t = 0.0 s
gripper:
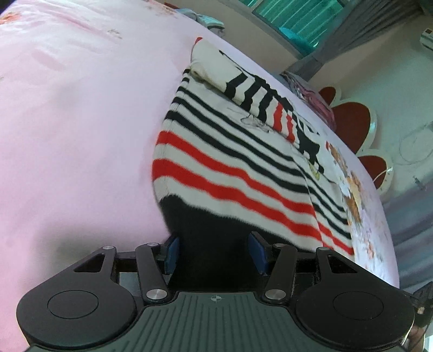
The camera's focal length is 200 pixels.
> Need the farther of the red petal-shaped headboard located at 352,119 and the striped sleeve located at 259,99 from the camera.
The red petal-shaped headboard.
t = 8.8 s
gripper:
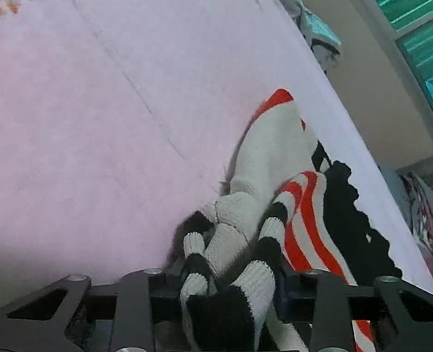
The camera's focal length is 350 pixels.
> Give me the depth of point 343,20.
Roughly 155.0 cm.
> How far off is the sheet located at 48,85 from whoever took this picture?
Roughly 11.5 cm.
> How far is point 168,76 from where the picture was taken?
Roughly 17.3 cm.
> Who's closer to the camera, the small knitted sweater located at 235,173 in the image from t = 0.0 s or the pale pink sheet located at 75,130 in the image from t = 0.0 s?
The pale pink sheet.
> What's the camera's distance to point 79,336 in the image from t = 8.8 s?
Roughly 7.5 cm.
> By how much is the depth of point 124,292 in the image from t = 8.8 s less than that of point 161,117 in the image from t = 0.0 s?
10.5 cm.
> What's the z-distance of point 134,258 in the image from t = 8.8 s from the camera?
Roughly 12.0 cm.
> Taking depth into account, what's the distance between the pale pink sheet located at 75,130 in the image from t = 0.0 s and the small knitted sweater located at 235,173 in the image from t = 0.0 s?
Roughly 16.2 cm.
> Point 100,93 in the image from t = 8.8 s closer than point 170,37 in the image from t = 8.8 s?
Yes.
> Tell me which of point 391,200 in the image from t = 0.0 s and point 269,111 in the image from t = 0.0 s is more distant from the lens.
Point 391,200 in the image from t = 0.0 s.
